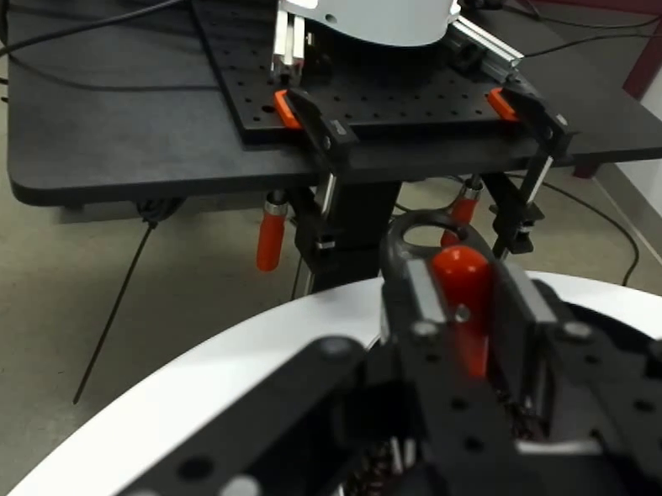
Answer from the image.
Depth reading at the spot at x=57, y=370?
(A) 1.21m
(B) 0.30m
(C) 2.42m
(D) 0.61m

A

What's the distance to the spot at x=532, y=217 from the camera position?
(A) 0.54m
(B) 0.98m

A

Is the spot at x=85, y=82 nearer to the camera than the spot at x=81, y=335, or the other way round?
(A) the spot at x=81, y=335
(B) the spot at x=85, y=82

B

How far does the spot at x=115, y=258 lie from the point of view of this shot?
(A) 0.33m
(B) 1.44m
(C) 0.54m
(D) 0.88m

B

the camera and the spot at x=133, y=462 less than 0.2m apart?
(A) Yes
(B) No

B

How far is the spot at x=659, y=196 from where the picture was taken?
(A) 2.04m
(B) 0.80m
(C) 1.28m
(D) 0.50m

A

